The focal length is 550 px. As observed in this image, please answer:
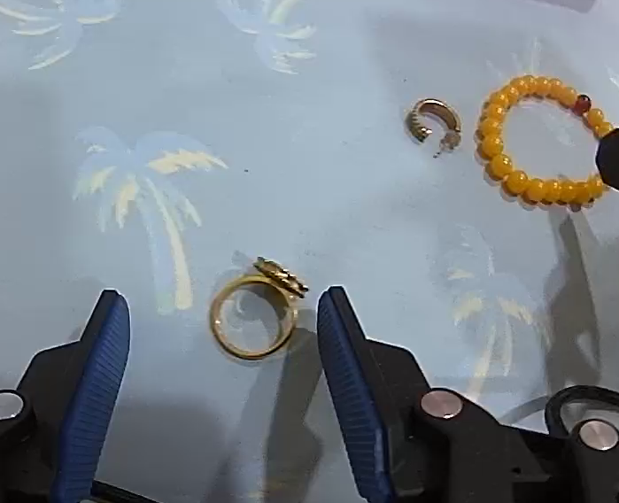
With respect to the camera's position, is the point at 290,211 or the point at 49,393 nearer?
the point at 49,393

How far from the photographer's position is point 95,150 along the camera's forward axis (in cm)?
14.2

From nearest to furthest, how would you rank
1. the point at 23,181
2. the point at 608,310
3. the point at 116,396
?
1. the point at 116,396
2. the point at 23,181
3. the point at 608,310

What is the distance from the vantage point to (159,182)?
14.3 centimetres

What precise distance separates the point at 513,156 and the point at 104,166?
13.5cm

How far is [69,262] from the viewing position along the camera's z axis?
0.419 feet

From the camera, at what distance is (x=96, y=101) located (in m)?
0.148

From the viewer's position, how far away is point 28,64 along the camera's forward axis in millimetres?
147

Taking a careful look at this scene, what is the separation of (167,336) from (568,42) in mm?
212

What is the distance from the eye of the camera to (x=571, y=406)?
147 millimetres

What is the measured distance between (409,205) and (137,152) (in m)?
0.081

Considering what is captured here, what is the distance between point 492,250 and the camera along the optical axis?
0.161 meters

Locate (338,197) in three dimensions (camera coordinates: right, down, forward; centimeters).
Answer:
(0.8, -1.5, 15.6)

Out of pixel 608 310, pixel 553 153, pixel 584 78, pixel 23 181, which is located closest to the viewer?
pixel 23 181

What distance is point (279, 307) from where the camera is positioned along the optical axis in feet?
0.453

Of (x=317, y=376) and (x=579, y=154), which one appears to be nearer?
(x=317, y=376)

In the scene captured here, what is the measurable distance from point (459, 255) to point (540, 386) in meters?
0.047

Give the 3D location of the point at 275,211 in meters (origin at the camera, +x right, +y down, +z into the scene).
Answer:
(-0.009, -0.011, 0.149)

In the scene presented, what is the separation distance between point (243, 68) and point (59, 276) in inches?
3.46

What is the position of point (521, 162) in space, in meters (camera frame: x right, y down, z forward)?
(0.075, -0.028, 0.180)

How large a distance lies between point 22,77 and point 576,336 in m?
0.191

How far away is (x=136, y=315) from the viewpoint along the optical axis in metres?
0.128

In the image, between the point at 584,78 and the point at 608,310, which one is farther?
the point at 584,78
